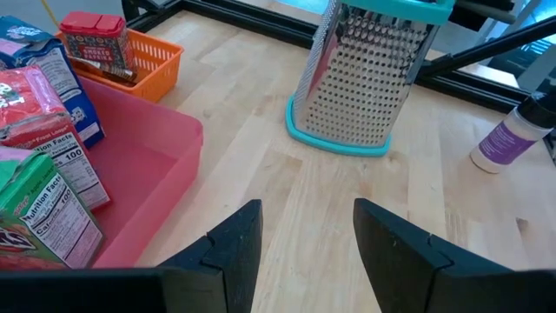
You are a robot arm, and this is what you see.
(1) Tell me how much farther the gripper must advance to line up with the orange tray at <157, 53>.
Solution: approximately 12.9 inches
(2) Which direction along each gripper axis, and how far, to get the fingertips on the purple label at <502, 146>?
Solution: right 11.4 inches, down 2.2 inches, forward 10.4 inches
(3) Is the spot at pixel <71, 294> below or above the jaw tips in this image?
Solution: below
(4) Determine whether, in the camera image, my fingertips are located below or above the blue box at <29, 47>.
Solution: below
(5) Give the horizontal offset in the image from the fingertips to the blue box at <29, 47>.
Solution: left 8.5 inches
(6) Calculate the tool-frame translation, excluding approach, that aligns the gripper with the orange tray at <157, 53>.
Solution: left 7.3 inches, up 2.4 inches
